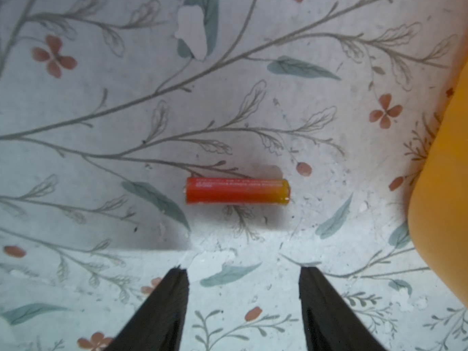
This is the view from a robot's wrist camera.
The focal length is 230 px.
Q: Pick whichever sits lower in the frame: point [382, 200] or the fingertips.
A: the fingertips
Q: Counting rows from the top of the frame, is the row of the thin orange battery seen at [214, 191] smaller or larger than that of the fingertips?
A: smaller
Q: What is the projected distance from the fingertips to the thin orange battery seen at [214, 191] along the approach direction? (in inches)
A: 0.6
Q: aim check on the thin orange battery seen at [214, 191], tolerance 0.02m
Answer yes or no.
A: no
